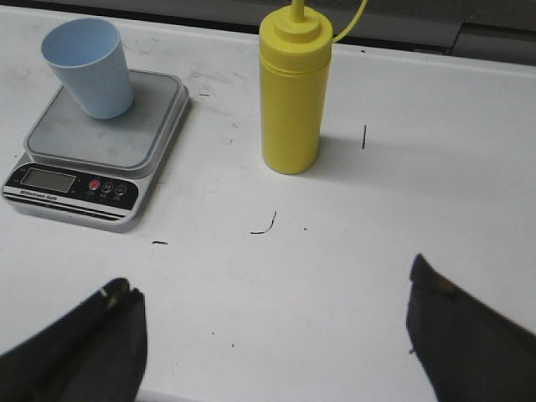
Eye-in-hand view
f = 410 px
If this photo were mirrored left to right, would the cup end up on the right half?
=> yes
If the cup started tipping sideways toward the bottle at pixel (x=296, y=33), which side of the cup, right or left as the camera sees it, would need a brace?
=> right
